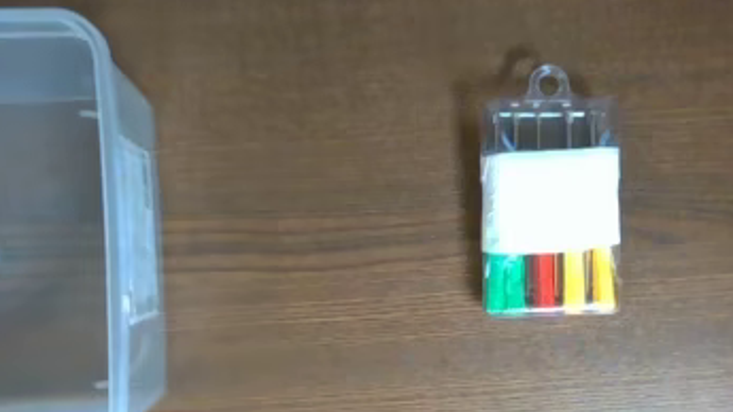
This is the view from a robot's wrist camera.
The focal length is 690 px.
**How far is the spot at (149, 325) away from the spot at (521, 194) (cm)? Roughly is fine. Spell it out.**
Twenty centimetres

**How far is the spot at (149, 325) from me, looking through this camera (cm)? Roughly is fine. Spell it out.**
Thirty-five centimetres

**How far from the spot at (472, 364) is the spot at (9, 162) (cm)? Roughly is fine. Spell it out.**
Twenty-seven centimetres

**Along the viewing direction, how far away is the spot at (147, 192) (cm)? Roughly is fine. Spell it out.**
Thirty-six centimetres

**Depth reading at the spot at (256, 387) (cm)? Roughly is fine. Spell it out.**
Thirty-seven centimetres

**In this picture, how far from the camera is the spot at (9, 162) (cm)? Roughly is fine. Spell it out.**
Thirty-eight centimetres

